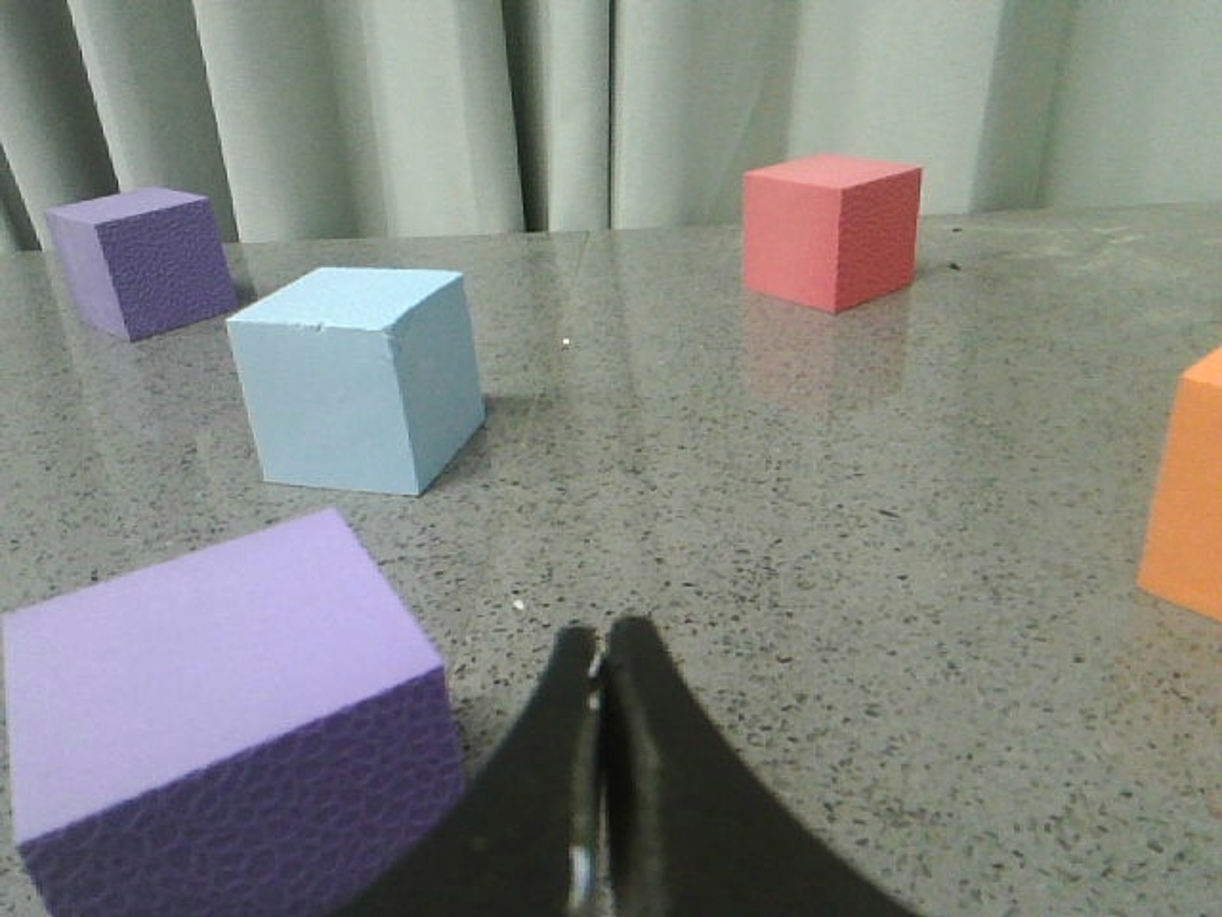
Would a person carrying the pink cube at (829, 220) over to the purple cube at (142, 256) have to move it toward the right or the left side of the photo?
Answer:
left
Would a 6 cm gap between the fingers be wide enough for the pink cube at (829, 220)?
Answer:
no
